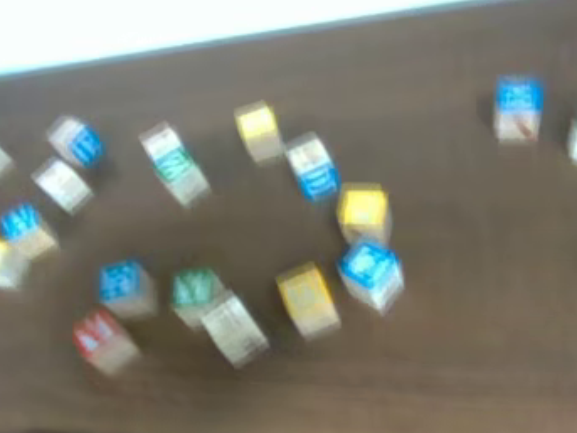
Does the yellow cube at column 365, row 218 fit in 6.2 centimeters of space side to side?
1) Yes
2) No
1)
